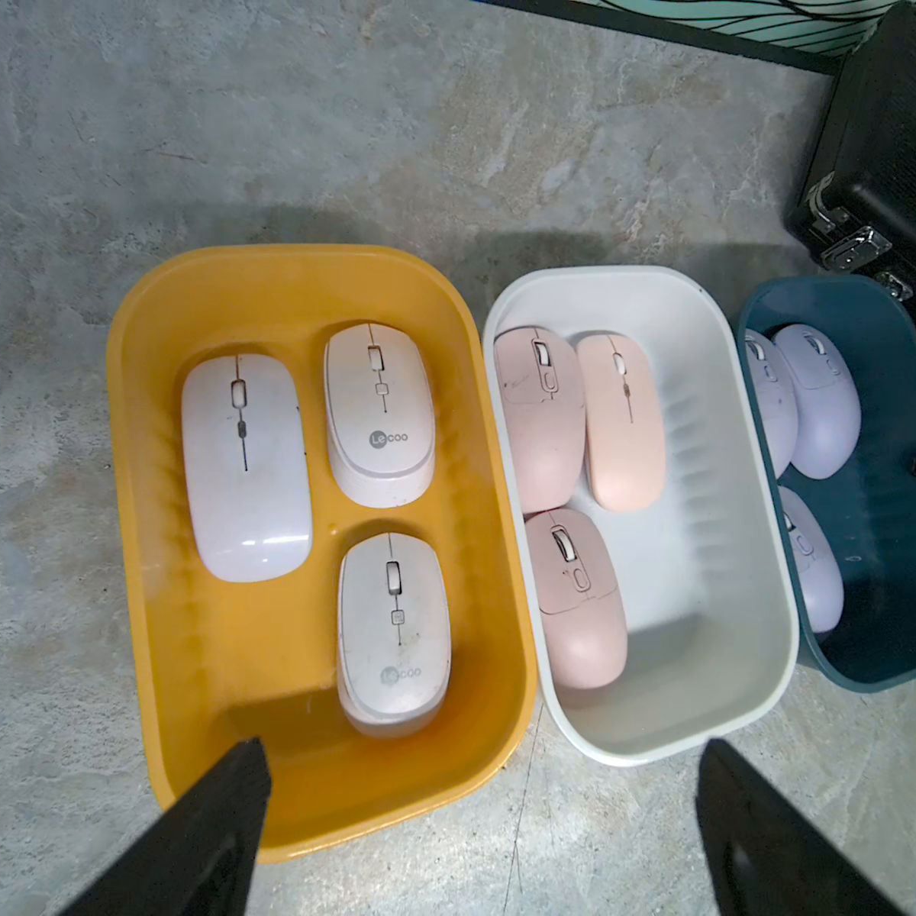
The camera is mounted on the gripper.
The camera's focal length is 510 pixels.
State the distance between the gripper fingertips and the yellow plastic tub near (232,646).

21 centimetres

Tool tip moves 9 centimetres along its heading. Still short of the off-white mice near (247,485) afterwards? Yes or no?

yes

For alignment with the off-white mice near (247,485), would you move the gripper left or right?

left

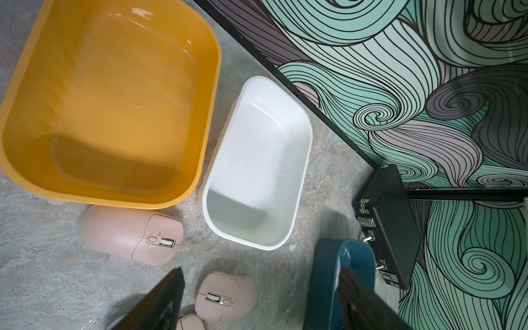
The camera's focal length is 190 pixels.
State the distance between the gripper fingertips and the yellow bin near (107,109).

27 centimetres

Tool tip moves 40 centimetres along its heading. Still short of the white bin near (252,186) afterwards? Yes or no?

no

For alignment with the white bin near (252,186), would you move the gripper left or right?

left

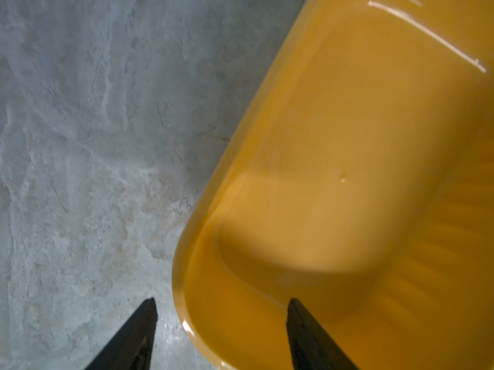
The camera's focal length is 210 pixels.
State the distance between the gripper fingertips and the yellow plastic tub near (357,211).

13 centimetres

